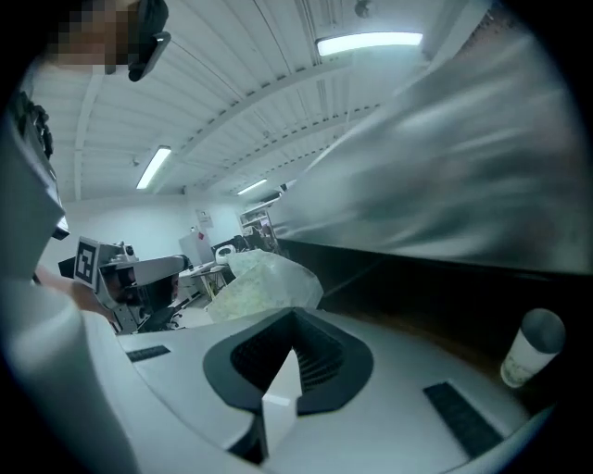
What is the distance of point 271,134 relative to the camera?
2337mm

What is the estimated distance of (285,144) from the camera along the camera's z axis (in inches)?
103.75

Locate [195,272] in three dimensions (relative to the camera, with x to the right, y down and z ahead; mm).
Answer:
(-1553, 579, 1842)

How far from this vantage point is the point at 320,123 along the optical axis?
2376 millimetres

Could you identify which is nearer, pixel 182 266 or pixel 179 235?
pixel 182 266

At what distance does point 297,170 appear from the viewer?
3670 mm

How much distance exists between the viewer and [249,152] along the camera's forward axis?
8.827ft

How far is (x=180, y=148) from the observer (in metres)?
1.696

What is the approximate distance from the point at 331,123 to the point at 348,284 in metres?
3.118

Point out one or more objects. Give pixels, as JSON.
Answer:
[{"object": "packet", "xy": [263, 283]}]

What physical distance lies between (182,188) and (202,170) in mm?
909

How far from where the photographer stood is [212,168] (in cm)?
271.2

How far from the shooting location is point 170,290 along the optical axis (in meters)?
0.150

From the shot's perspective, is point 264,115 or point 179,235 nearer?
point 264,115

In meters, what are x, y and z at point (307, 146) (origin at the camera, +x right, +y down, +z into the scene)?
(0.254, -2.217, 3.157)

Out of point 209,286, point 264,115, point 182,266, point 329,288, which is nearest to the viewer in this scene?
point 182,266

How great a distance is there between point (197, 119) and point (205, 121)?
0.393ft

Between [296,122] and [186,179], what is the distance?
269.3 cm
